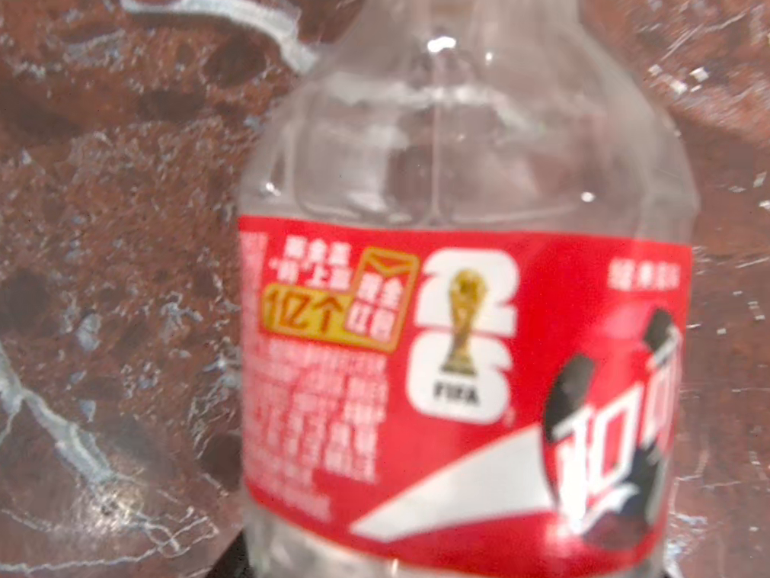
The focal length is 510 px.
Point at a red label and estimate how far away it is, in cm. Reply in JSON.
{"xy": [464, 366], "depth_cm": 5.4}
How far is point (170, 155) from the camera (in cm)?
14.2
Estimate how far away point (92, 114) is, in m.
0.137
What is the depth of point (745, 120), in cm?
19.9
